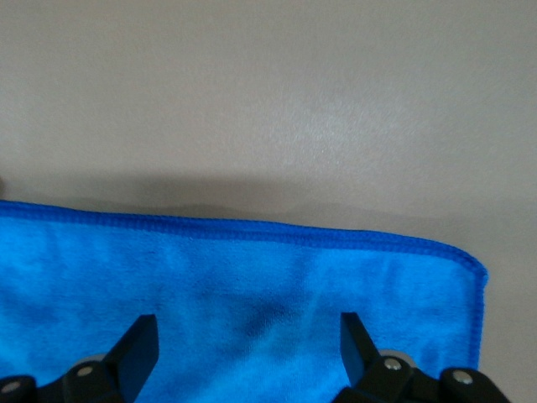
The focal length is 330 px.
Q1. Report the towel @ (x=251, y=286)'s offset above or below the gripper's aim line in the end effector's frame. (Unit: inches)
A1. 0.5 inches up.

Q2. How far must you still advance to be level with the towel @ (x=251, y=286)? (Unit: inches)
A2. 0.7 inches.

